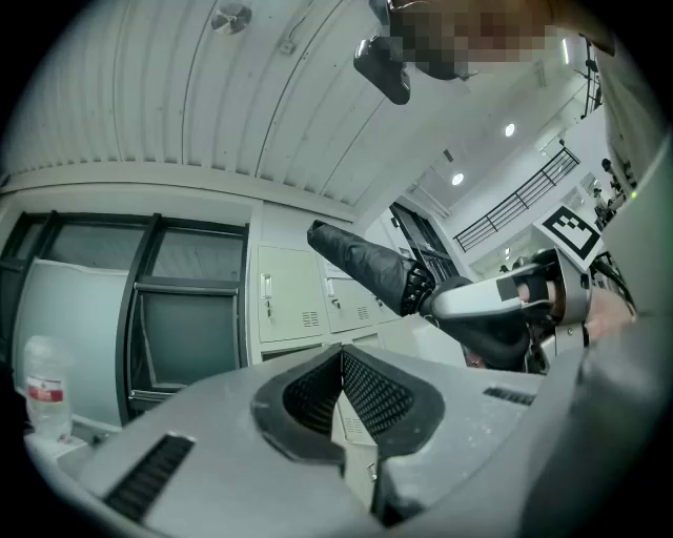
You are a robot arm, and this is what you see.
Question: How far is the umbrella @ (369, 264) from me, looking through this camera?
Answer: 0.17 metres

Question: Does the surface at (225, 228) appear closer to the camera than the surface at (222, 297) in this picture? Return a boolean.
Answer: false

Question: is the surface at (331, 273) more distant from the lens than the surface at (425, 232)
Return a boolean.
Answer: false

Question: closer to camera: the surface at (330, 220) or the surface at (245, 234)?
Answer: the surface at (245, 234)

Question: Based on this photo, what's the distance between the umbrella @ (369, 264) and the surface at (330, 220)?
Answer: 1.82 metres

Question: How much distance separates the camera from the surface at (460, 165)?
Answer: 4.04 metres

